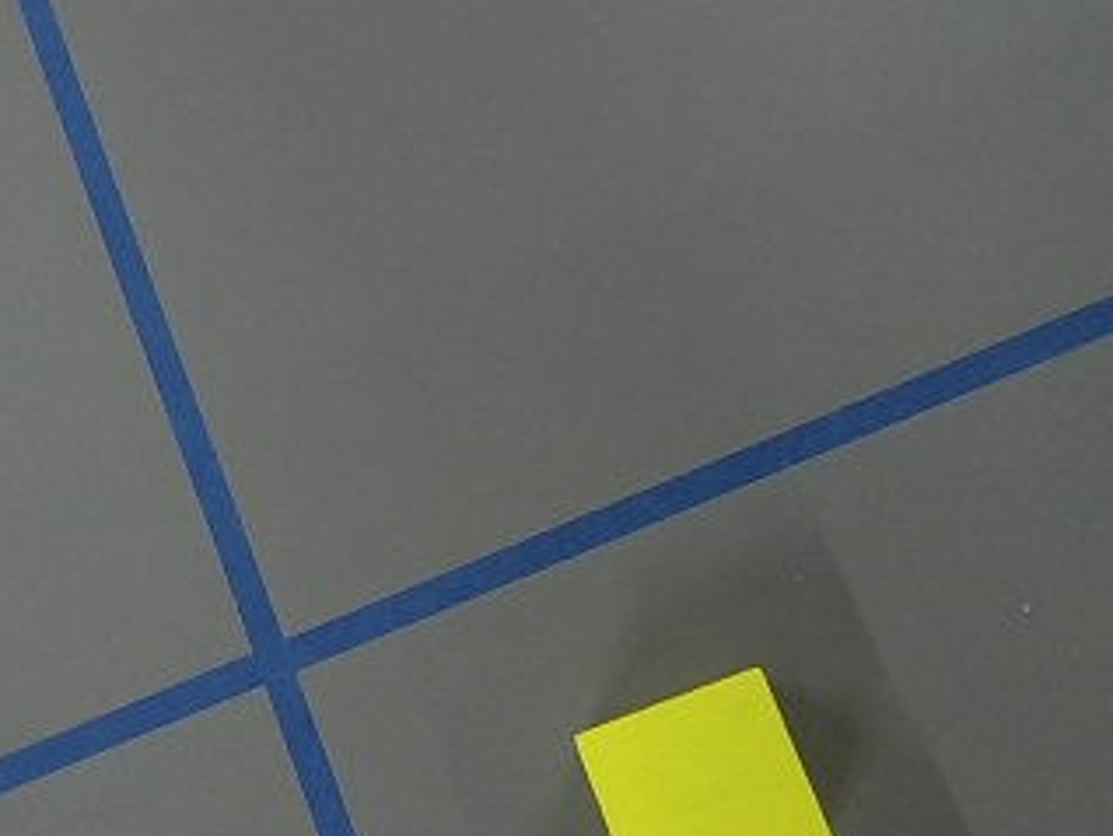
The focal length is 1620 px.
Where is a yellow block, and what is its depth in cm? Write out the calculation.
Pixel: (701, 785)
Opposite edges: (612, 831), (795, 762)
Span in the image = √((795 - 612)² + (831 - 762)²) = 196 px
Physical span ≈ 4.8 cm
Distance = focal length × physical span / span in the image = 1620 × 4.8 / 196 = 39.7 cm
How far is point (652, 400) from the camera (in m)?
0.478
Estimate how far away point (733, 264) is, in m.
0.483
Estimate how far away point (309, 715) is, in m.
0.475
